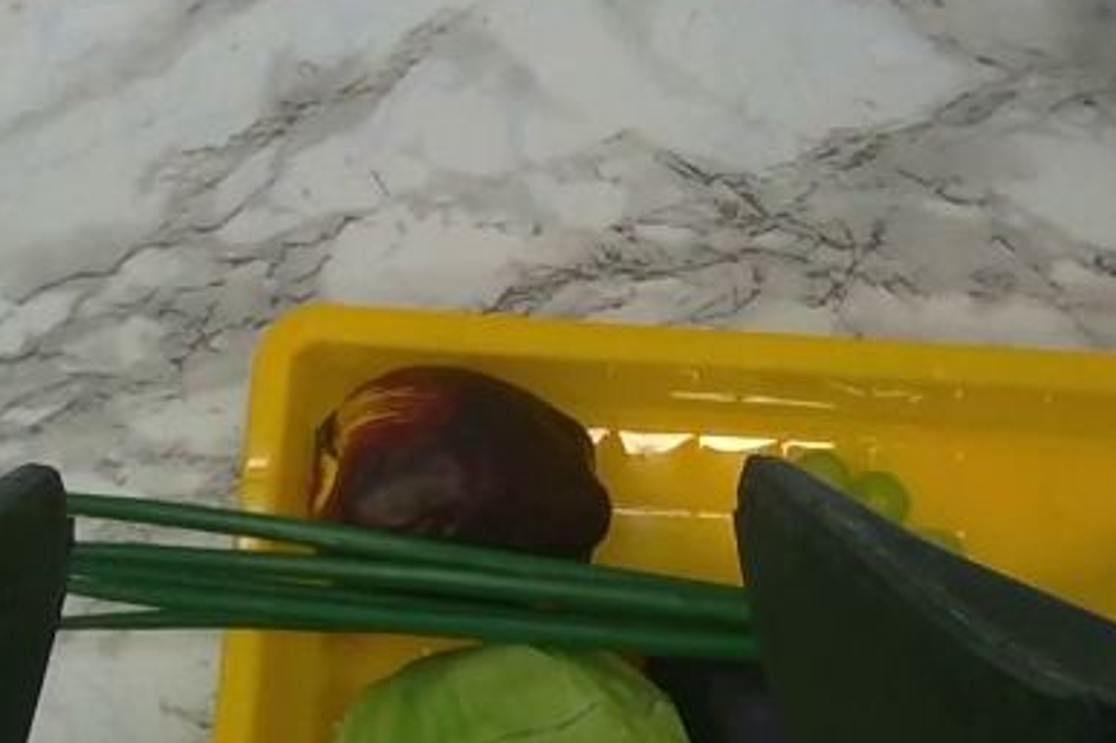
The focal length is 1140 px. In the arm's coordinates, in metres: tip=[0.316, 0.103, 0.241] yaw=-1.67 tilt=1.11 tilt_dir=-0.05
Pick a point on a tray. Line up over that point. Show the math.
Tray: at (669, 377)
Spot straight below the gripper: (479, 549)
Gap right in the image ≈ 0.053 m
Gap up in the image ≈ 0.050 m
Image right, in the arm's axes = (cos(yaw), sin(yaw)) = (cos(-1.67), sin(-1.67)) = (-0.099, -0.995)
Image up, in the arm's axes = (-sin(yaw), cos(yaw)) = (0.995, -0.099)
Move = gap right × image right + gap up × image up = 0.053 × (-0.099, -0.995) + 0.050 × (0.995, -0.099) = (0.045, -0.058) m
New position = tip + move = (0.316, 0.103) + (0.045, -0.058) = (0.361, 0.045) m
Length of the move = √(0.045² + (-0.058)²) = 0.073 m
Lined up before moving (within 0.02 m)? 0.073 ≥ 0.02, so no
